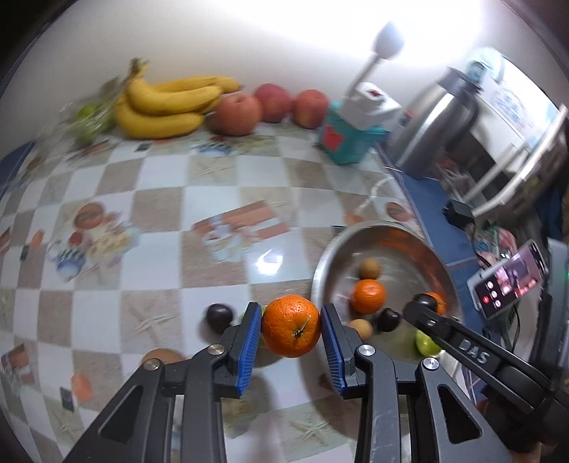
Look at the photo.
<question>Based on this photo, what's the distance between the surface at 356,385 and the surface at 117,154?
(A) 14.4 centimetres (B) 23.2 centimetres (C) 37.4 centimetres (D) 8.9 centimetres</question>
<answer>C</answer>
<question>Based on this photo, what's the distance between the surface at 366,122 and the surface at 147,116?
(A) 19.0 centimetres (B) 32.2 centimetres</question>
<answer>B</answer>
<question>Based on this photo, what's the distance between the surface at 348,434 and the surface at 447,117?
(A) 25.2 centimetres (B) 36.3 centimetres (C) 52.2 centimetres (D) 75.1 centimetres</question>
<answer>C</answer>
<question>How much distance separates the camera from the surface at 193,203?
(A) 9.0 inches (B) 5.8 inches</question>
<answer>A</answer>
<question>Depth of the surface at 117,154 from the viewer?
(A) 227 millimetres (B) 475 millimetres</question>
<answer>A</answer>
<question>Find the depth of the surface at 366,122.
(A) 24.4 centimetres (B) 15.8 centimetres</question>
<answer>A</answer>
